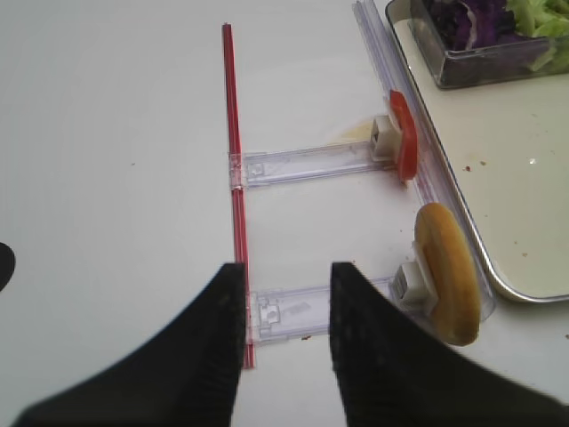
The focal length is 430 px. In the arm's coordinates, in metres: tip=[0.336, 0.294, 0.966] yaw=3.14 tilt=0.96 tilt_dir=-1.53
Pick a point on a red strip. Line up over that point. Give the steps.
Red strip: pixel (237, 197)
Spot straight below the gripper: (304, 406)
Offset right in the image ≈ -0.053 m
Offset up in the image ≈ 0.171 m
Image right, in the arm's axes = (cos(yaw), sin(yaw)) = (cos(3.14), sin(3.14)) = (-1.000, 0.002)
Image up, in the arm's axes = (-sin(yaw), cos(yaw)) = (-0.002, -1.000)
Move = offset right × image right + offset up × image up = -0.053 × (-1.000, 0.002) + 0.171 × (-0.002, -1.000) = (0.053, -0.171) m
Target = tip + move = (0.336, 0.294) + (0.053, -0.171) = (0.389, 0.123) m
Distance to move = √(0.053² + (-0.171)²) = 0.179 m
Already lined up (within 0.02 m)? 0.179 ≥ 0.02, so no
